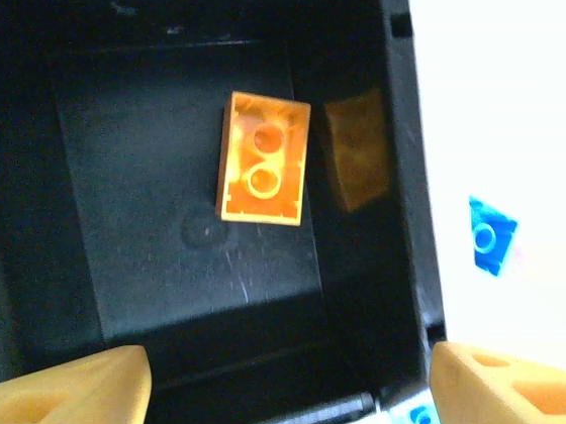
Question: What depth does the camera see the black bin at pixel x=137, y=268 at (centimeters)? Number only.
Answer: 16.4

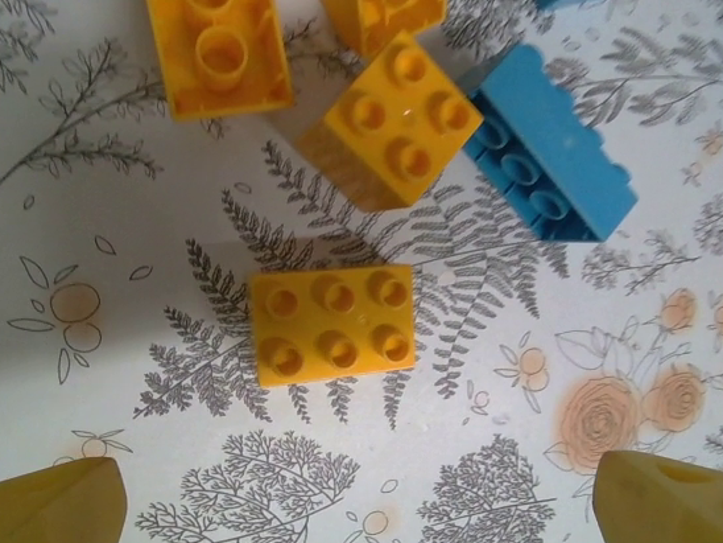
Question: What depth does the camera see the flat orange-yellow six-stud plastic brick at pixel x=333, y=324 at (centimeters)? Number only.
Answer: 14.8

